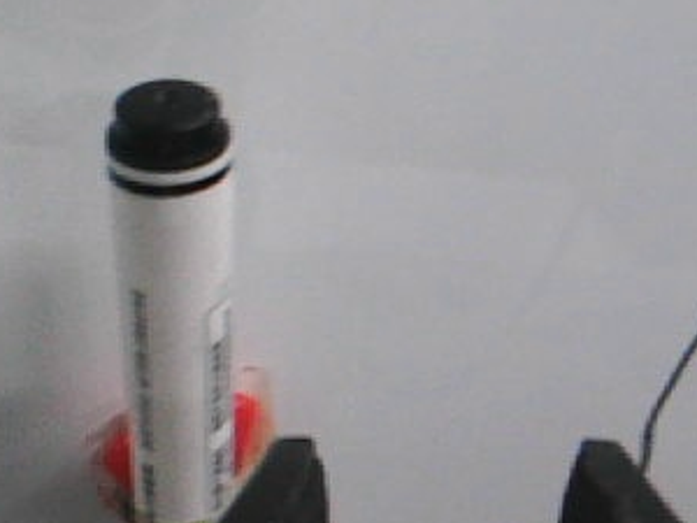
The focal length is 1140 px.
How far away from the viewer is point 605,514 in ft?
0.314

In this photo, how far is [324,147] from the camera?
0.586 feet

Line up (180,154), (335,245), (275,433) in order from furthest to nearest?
(275,433) > (335,245) > (180,154)

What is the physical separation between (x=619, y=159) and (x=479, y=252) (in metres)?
0.030

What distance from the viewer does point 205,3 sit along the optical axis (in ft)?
0.517

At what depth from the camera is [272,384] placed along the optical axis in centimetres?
20.5

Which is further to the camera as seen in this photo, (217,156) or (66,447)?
(66,447)

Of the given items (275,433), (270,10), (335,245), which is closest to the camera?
(270,10)

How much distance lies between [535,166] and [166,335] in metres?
0.073

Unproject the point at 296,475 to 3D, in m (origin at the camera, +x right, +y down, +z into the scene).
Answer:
(-0.004, 0.019, 0.102)

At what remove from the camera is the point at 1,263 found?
6.72 inches

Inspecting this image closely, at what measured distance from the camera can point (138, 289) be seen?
0.506 ft

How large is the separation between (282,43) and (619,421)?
0.421 feet

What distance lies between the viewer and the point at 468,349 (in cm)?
21.8

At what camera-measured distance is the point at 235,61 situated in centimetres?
16.4

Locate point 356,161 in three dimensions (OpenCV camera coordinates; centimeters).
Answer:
(0.1, -1.6, 18.2)

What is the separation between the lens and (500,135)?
19.0 cm

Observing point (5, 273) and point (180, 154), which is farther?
point (5, 273)

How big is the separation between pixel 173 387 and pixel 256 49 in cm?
4.9

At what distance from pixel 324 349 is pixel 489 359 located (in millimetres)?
36

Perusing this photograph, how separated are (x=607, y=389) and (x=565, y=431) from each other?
1.3 cm

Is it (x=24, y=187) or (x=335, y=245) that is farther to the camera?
(x=335, y=245)

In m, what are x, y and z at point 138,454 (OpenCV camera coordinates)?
(-0.031, 0.028, 0.175)
